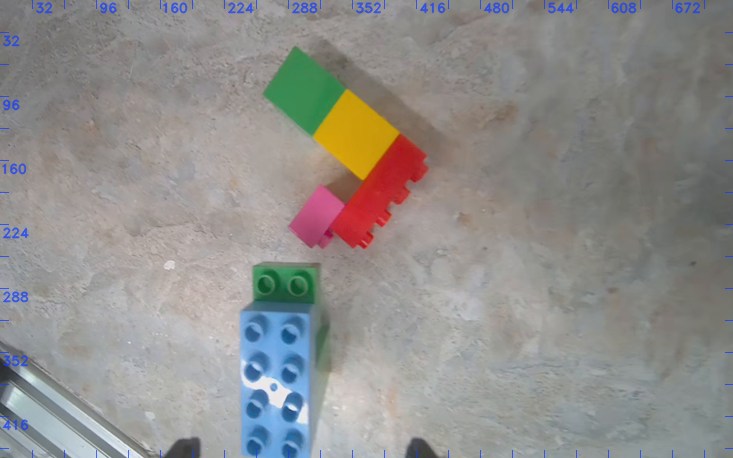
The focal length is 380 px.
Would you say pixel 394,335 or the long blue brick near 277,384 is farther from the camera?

Pixel 394,335.

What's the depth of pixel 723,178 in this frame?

25.4 cm.

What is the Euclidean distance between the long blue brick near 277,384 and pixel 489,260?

15.5 cm.

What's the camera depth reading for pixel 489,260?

25.5 cm.

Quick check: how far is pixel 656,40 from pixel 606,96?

3.7 cm.

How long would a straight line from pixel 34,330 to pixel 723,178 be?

47.5 cm.

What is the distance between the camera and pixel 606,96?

25.2 cm.

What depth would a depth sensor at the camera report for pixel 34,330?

26.1 cm.

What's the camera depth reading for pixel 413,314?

25.7 cm.

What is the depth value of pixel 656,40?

25.2 cm.

